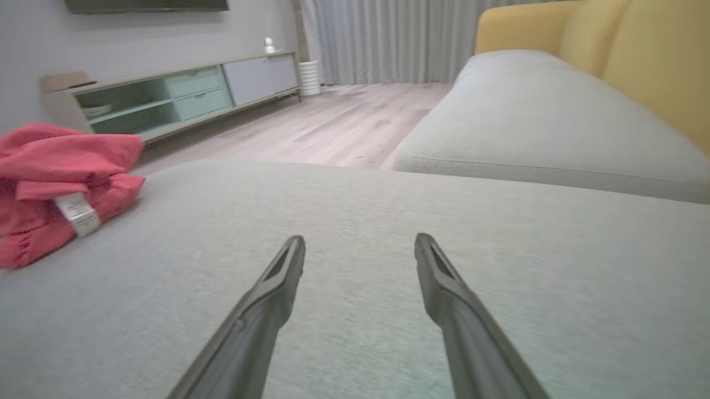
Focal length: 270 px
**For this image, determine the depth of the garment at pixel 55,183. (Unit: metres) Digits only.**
0.295

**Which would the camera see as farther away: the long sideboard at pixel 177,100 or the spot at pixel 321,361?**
long sideboard at pixel 177,100

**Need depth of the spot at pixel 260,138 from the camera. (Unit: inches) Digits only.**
76.8

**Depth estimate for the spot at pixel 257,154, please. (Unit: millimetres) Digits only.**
1665

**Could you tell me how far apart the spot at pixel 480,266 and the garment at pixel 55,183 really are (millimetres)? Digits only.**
450

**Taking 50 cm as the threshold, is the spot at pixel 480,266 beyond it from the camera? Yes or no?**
no

